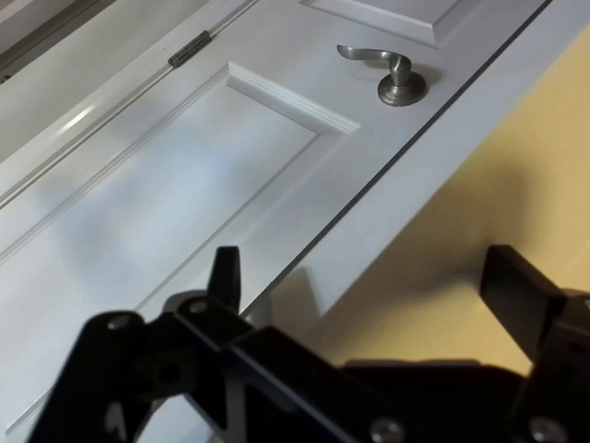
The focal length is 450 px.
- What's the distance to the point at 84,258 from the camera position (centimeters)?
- Approx. 62.3 cm
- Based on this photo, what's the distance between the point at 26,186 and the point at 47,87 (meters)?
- Approx. 0.264 m
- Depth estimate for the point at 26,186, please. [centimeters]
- Approx. 74.0 cm
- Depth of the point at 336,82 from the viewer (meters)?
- Approx. 0.702 m
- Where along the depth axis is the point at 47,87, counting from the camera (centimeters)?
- Approx. 89.1 cm
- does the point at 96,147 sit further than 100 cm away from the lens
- No
